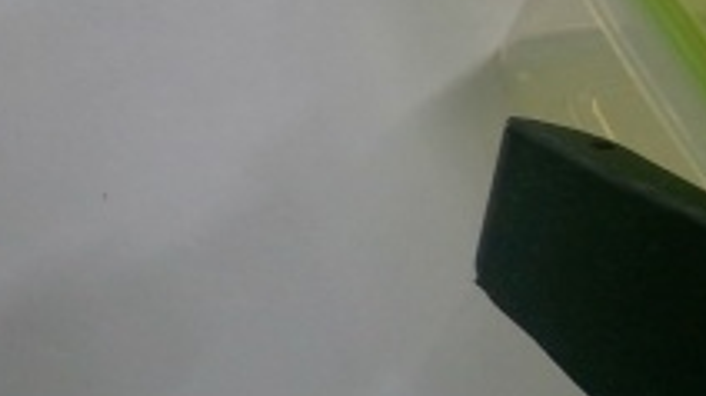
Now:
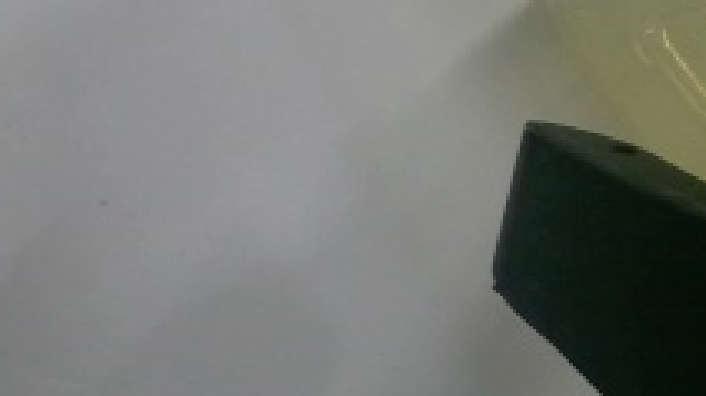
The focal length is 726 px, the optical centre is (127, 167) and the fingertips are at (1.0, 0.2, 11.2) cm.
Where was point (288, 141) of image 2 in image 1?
[273, 159]
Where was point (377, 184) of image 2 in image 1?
[351, 205]
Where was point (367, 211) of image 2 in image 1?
[342, 227]
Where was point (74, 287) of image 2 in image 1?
[74, 276]
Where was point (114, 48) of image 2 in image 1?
[121, 56]
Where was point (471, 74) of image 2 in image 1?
[433, 118]
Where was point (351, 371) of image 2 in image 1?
[327, 366]
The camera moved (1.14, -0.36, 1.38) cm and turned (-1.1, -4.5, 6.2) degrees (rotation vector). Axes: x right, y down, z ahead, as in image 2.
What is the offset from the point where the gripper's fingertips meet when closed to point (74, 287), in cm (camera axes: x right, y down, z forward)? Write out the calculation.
Same point in image 1: (74, 276)
Lens distortion: small
Corrected for the turn = (74, 276) rotated by (1.1, 4.5, -6.2) degrees = (142, 264)
Disparity in x = 142 - 74 = 68 px
Pixels from centre = 142 - 127 = 15 px
Depth = (focal length × move right - pixels from centre × move ahead) / disparity = (726 × 1.14 - 15 × 1.38) / 68 = (827.64 - 20.7) / 68 = 806.94 / 68 = 11.9 cm
Right of the camera = (x - centre x) × depth / focal length = (74 - 127) × 11.9 / 726 = -0.9 cm
Down from the camera = (y - centre y) × depth / focal length = (287 - 167) × 11.9 / 726 = 2.0 cm
Offset = (right, down, depth) - fingertips = (-0.9, 2.0, 11.9) - (1.0, 0.2, 11.2) = (-1.9, 1.8, 0.7) cm
Would the fingertips close on that exact spot? no
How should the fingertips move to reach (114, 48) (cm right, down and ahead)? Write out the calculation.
Same point in image 1: (121, 56)
Lens distortion: small
Corrected for the turn = (121, 56) rotated by (1.1, 4.5, -6.2) degrees = (165, 40)
Disparity in x = 165 - 114 = 51 px
Pixels from centre = 165 - 127 = 38 px
Depth = (focal length × move right - pixels from centre × move ahead) / disparity = (726 × 1.14 - 38 × 1.38) / 51 = (827.64 - 52.44) / 51 = 775.2 / 51 = 15.2 cm
Right of the camera = (x - centre x) × depth / focal length = (114 - 127) × 15.2 / 726 = -0.3 cm
Down from the camera = (y - centre y) × depth / focal length = (48 - 167) × 15.2 / 726 = -2.5 cm
Offset = (right, down, depth) - fingertips = (-0.3, -2.5, 15.2) - (1.0, 0.2, 11.2) = (-1.3, -2.7, 4.0) cm
Would the fingertips close on that exact spot? no
